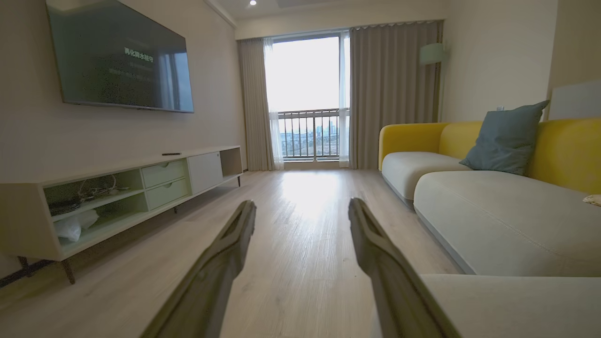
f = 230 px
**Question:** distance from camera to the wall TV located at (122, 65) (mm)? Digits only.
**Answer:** 1568

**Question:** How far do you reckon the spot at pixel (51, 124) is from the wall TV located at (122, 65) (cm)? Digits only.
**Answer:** 60.8

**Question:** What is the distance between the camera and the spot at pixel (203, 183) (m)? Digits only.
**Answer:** 2.033

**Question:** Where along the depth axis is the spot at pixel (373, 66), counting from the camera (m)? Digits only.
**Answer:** 3.399

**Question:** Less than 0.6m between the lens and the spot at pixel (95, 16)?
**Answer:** No.

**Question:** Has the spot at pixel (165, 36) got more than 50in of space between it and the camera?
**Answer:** Yes.

